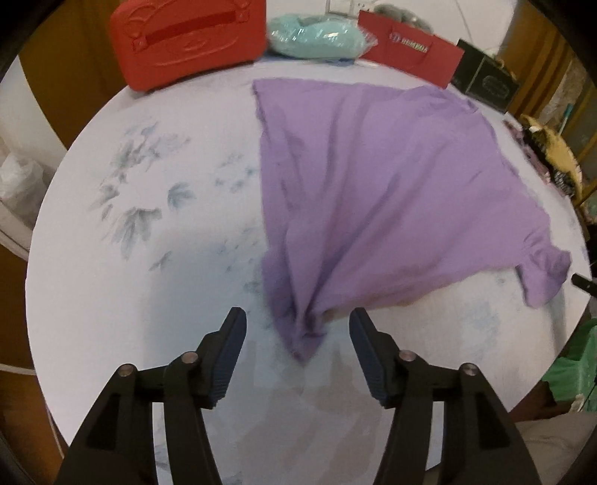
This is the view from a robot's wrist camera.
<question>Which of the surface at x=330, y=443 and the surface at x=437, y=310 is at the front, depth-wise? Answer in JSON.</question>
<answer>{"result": "surface at x=330, y=443"}</answer>
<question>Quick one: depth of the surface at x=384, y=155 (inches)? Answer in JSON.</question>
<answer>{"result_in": 10.0}</answer>
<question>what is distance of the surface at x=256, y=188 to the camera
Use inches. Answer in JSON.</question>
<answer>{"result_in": 8.8}</answer>
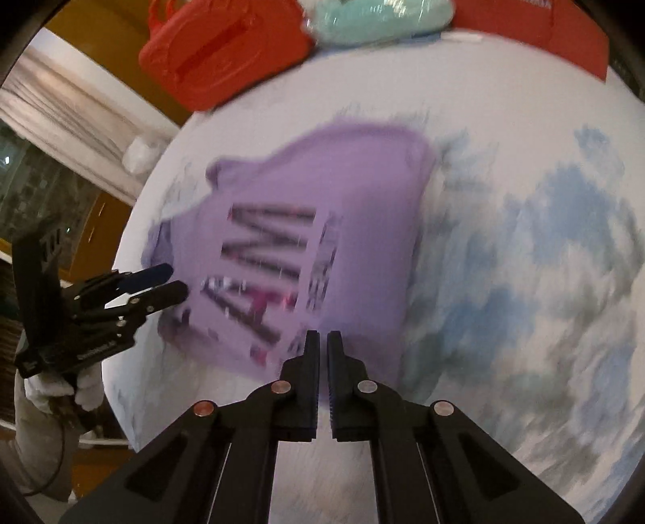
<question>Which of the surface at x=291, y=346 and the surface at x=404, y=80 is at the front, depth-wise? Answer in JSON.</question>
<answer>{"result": "surface at x=291, y=346"}</answer>
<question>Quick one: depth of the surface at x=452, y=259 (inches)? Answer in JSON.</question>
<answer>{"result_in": 5.2}</answer>
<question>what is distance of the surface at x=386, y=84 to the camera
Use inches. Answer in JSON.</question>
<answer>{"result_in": 8.2}</answer>
